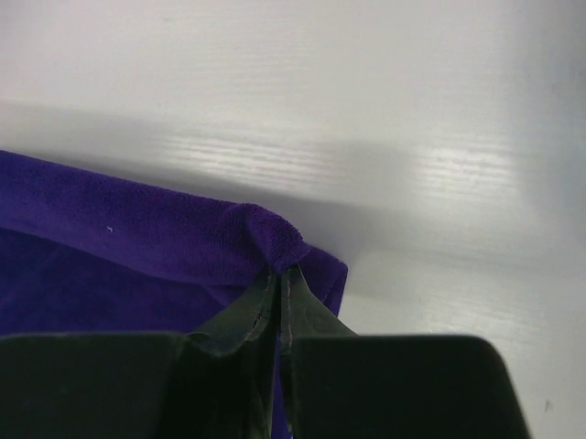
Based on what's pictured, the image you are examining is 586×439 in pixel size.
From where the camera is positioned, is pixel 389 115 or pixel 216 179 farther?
pixel 216 179

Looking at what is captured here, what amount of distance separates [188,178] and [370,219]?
0.395ft

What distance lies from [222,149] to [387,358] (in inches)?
8.41

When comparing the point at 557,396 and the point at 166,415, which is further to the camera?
the point at 557,396

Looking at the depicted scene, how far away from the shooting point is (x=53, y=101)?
10.09 inches

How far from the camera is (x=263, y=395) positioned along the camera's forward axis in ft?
0.23

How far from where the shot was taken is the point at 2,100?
10.49 inches

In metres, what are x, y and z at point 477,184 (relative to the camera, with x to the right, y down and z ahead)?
(0.101, -0.021, 0.199)

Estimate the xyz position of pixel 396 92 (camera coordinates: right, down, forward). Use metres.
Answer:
(0.058, -0.073, 0.203)

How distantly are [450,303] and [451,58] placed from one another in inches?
5.39

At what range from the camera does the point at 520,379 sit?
20.5 cm

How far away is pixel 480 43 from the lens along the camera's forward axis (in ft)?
0.63

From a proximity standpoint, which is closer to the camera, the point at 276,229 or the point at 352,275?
the point at 276,229

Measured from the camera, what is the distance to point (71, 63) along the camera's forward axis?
24.9cm

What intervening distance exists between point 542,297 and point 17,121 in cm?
36.8

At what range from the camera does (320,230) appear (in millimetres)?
222

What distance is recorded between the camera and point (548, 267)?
19.6 cm
